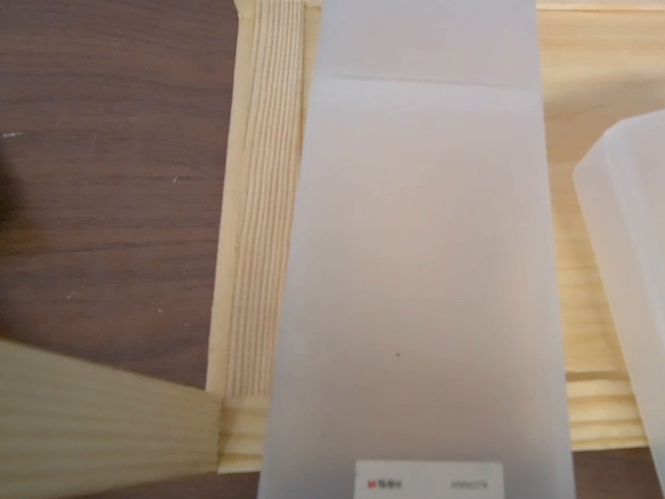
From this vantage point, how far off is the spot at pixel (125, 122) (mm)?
~193 millimeters
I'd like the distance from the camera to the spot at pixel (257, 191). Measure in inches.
~5.9 inches
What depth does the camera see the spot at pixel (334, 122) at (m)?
~0.113 meters
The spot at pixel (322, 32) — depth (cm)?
~12.4 centimeters
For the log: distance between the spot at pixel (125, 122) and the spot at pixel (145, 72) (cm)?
~2.5 centimeters
